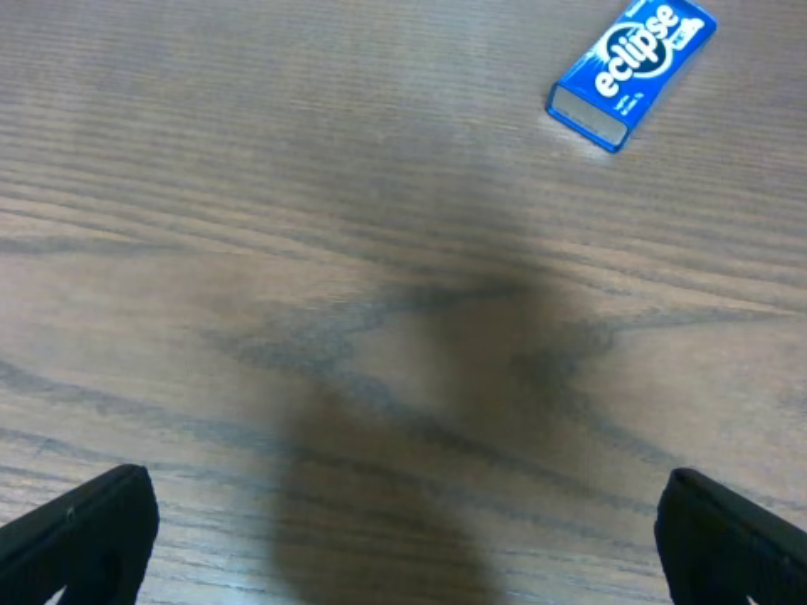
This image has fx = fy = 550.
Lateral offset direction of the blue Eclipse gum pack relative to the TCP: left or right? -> right
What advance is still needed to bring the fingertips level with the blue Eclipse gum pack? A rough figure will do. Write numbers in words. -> seventeen centimetres
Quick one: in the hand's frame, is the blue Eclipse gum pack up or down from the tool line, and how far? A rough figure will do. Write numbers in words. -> five centimetres up
